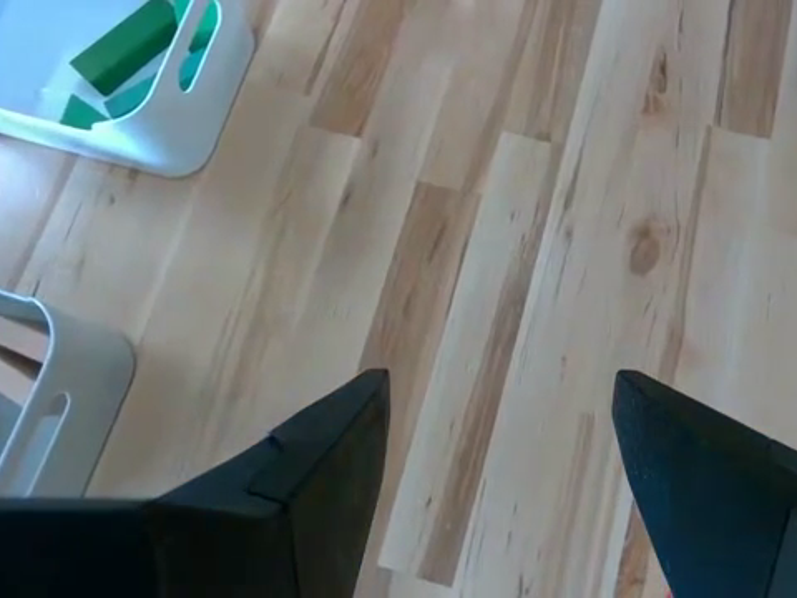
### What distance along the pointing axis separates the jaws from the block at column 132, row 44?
Approximately 28.9 centimetres.

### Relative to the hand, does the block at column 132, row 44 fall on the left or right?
Should be left.

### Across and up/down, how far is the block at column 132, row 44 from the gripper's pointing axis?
You'd move 22.7 centimetres left and 9.7 centimetres up.

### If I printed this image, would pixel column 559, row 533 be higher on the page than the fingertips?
No.

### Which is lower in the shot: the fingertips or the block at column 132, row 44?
In the shot, the fingertips appear lower than the block at column 132, row 44.

